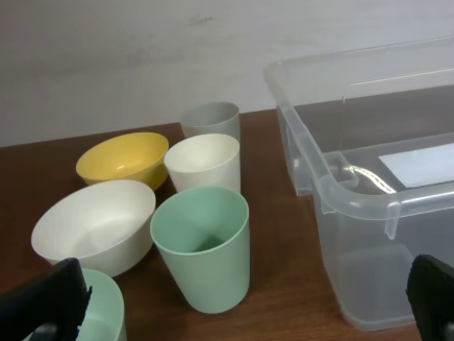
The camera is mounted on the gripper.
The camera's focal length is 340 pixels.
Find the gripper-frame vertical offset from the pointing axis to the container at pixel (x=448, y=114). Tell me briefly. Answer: Move the gripper 7.4 cm down.
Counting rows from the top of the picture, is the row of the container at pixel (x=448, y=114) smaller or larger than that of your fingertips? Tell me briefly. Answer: The row number is smaller for the container at pixel (x=448, y=114).
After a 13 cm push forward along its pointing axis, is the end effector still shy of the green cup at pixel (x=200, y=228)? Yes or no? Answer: yes
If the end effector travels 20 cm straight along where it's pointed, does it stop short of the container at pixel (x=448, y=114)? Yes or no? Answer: yes
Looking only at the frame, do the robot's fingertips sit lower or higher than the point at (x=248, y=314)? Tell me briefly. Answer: In the frame, the robot's fingertips appear higher than the point at (x=248, y=314).
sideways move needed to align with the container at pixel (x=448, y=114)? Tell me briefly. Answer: Something like 25.9 cm to the right.
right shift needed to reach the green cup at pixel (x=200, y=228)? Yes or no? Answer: no
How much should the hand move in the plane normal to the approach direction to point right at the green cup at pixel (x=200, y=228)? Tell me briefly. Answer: Go 4.4 cm to the left and 11.6 cm down.
